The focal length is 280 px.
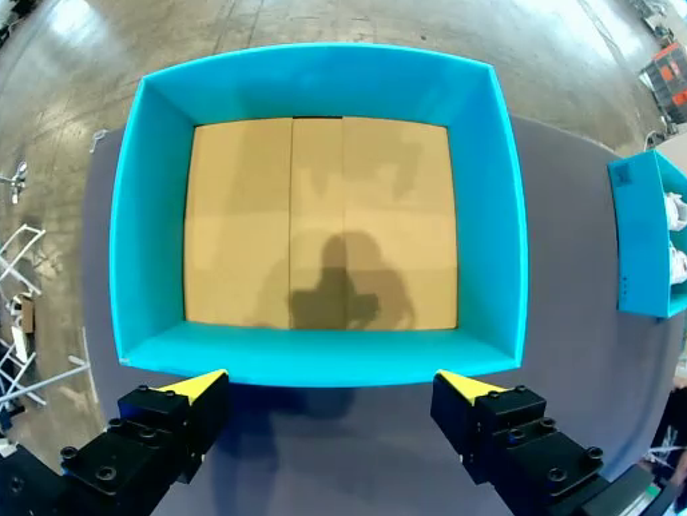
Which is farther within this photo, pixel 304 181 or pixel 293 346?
pixel 304 181

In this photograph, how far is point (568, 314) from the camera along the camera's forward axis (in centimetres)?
35.5

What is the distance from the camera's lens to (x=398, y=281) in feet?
1.109

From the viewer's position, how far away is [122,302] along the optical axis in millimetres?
201

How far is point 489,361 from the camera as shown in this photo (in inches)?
8.32

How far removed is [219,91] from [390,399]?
1.435ft

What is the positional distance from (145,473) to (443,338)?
304 millimetres

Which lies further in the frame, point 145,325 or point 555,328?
point 555,328

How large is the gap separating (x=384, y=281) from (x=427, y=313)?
6.9 centimetres

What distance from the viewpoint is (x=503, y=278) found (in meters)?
0.239

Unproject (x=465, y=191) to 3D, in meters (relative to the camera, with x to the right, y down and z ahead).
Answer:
(0.148, -0.081, 0.314)

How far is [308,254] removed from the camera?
335mm

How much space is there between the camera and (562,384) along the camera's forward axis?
35.1 centimetres

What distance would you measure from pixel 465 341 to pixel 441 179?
20.3 centimetres

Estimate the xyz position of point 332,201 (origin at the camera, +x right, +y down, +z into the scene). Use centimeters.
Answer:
(-1.4, -6.9, 33.8)

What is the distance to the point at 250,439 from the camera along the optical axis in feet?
1.074

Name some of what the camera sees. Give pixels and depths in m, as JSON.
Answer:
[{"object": "brown cardboard floor", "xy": [324, 222], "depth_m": 0.337}]

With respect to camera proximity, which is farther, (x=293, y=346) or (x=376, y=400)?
(x=376, y=400)
